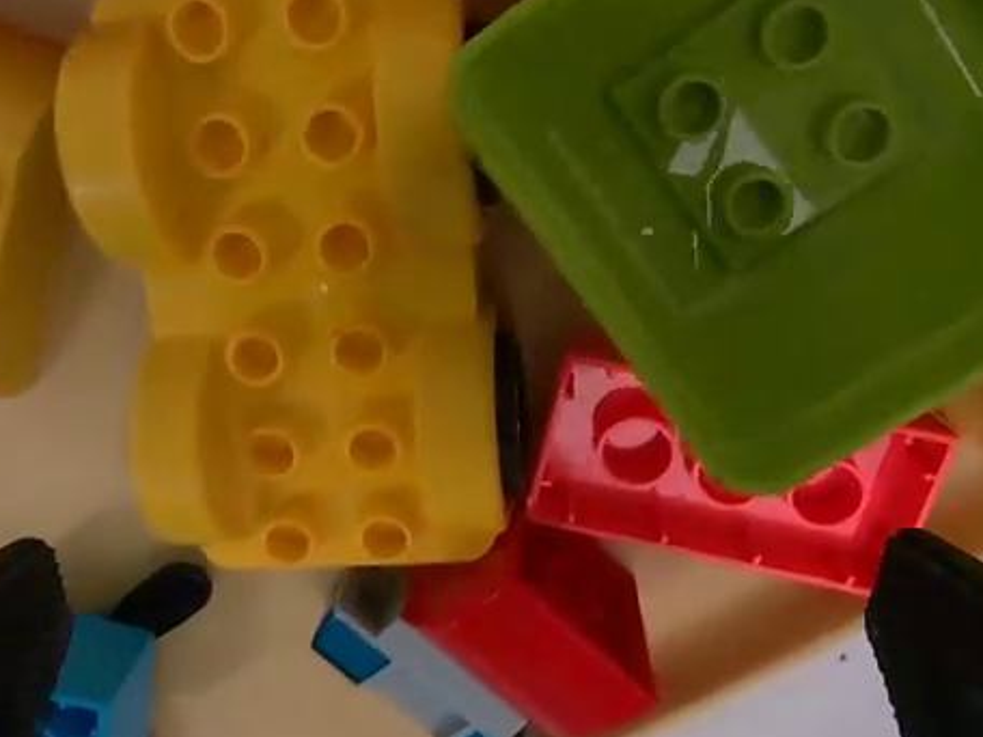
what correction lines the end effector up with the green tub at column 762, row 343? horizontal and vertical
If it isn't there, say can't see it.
1.5 inches to the right, 0.6 inches up

